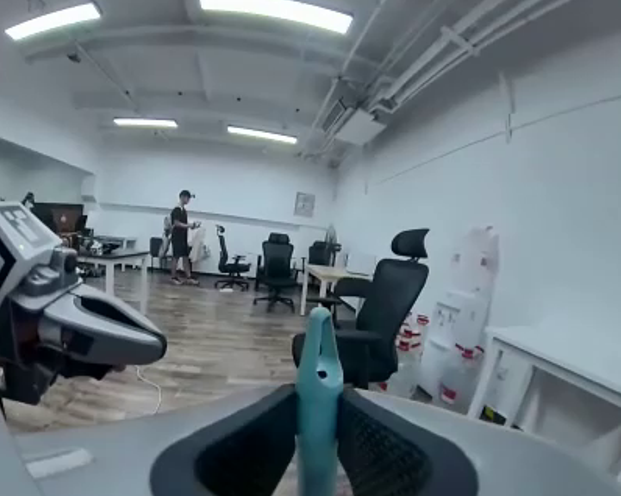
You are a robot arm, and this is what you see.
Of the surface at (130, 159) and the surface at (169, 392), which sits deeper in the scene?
Ranking the surface at (130, 159) and the surface at (169, 392) by depth, the farther comes out as the surface at (130, 159).

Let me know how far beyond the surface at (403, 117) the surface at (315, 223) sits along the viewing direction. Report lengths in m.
The depth of the surface at (315, 223) exceeds that of the surface at (403, 117) by 2.53m.

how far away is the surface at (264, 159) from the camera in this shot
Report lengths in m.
From the lens, the surface at (264, 159) is about 5.15m away.

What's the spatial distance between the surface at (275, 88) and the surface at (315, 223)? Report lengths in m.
The surface at (275, 88) and the surface at (315, 223) are 2.92m apart.

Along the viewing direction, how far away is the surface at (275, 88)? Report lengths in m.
The surface at (275, 88) sits 3.41m from the camera.

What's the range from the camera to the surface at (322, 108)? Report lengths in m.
The range from the camera to the surface at (322, 108) is 3.10m.

